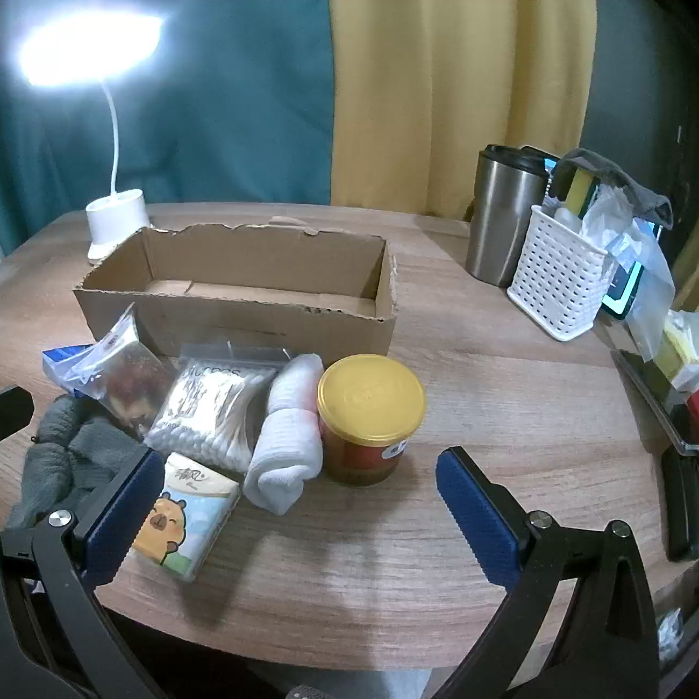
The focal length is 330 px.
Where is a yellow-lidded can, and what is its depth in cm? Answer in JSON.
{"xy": [371, 401], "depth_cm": 16.3}
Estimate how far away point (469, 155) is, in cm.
42.9
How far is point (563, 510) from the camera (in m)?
0.156
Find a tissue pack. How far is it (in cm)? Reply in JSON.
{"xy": [177, 535], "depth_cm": 14.3}
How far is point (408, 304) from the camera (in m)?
0.321
